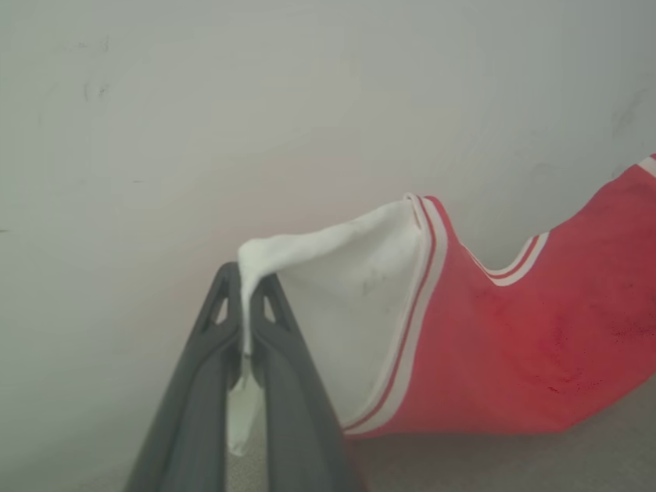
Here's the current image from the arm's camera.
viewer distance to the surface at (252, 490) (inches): 8.9
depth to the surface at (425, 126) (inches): 17.0
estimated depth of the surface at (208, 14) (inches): 11.5
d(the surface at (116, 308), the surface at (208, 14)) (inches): 10.9
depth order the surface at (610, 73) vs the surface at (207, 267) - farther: surface at (610, 73)
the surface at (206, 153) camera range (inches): 13.1
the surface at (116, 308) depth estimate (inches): 13.6
